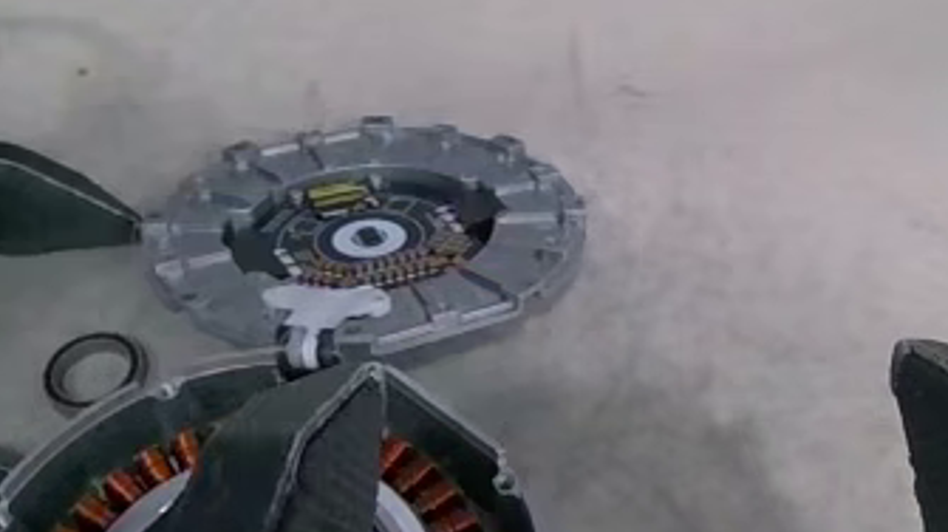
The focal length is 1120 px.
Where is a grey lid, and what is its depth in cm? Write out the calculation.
Position in the image: (437, 216)
Edges: (142, 236), (584, 236)
Apparent span = 584 - 142 = 442 px
Physical span: about 9.3 cm
Depth = focal length * physical span / apparent span = 1120 * 9.3 / 442 = 23.6 cm
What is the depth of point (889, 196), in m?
0.26
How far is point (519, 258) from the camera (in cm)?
22.7
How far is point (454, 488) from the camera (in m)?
0.19
